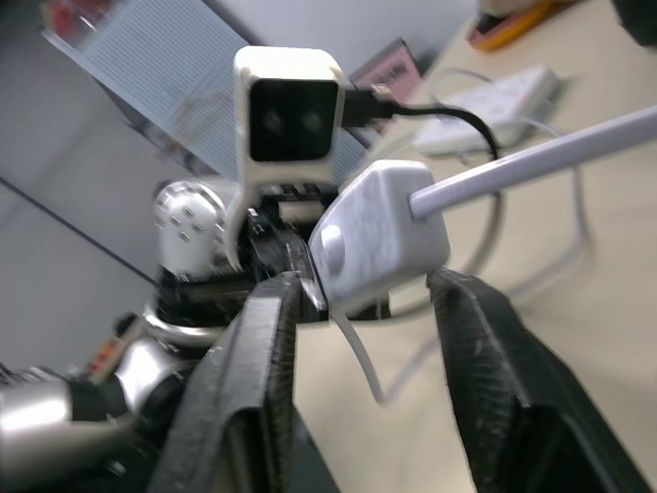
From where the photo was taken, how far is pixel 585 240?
266 millimetres

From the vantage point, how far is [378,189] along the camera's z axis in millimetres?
93

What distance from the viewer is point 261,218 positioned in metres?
0.198

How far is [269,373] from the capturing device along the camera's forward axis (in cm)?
6.2

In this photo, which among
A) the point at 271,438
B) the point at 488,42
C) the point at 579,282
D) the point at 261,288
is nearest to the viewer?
the point at 271,438

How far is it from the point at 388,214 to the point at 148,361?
24.9 centimetres

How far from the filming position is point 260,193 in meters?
0.196

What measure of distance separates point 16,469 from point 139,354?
90 millimetres

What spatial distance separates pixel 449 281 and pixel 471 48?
74.4 cm

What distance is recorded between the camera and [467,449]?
7.6 cm

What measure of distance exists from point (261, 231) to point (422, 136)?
44.4 centimetres

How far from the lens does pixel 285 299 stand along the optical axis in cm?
7.9

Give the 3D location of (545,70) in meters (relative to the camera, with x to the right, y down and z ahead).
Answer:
(0.231, -0.183, 0.416)

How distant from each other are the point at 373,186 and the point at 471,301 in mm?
35

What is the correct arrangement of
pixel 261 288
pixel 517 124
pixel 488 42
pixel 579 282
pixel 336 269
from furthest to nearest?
pixel 488 42
pixel 517 124
pixel 579 282
pixel 336 269
pixel 261 288

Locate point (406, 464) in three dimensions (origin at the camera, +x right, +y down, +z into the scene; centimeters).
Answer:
(5.4, 14.3, 26.2)

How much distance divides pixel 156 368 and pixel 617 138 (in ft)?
0.930

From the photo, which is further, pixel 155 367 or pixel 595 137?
pixel 155 367

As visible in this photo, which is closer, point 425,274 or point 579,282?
point 425,274

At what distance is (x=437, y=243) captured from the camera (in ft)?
0.300

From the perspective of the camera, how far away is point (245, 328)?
71 millimetres

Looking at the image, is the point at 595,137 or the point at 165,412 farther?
the point at 165,412

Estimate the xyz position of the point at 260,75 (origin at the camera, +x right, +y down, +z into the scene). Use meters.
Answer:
(-0.026, -0.070, 0.166)
